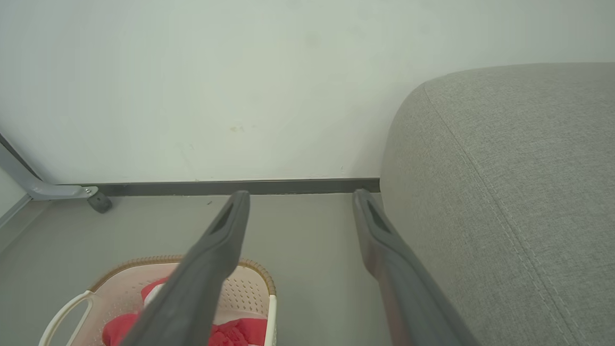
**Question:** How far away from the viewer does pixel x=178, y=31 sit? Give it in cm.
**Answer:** Around 47.5 centimetres.

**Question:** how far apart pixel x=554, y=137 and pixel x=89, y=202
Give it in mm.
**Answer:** roughly 961 millimetres

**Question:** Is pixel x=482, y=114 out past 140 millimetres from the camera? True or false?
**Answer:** True.

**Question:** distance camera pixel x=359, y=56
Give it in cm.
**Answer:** Pixel x=359, y=56 sits about 47.0 centimetres away.

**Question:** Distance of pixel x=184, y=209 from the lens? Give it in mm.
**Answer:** 699 millimetres from the camera.

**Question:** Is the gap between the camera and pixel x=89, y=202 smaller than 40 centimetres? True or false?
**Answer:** False.

